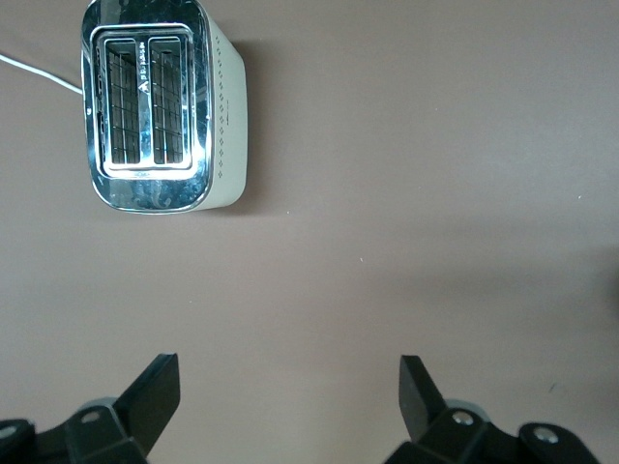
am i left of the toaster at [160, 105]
no
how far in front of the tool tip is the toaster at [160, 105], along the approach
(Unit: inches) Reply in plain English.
Moving straight along its axis, the tool tip reaches the level of the toaster at [160, 105] after 12.3 inches.
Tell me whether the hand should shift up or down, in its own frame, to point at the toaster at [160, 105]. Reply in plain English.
In the gripper frame, the vertical direction toward the toaster at [160, 105] is up.
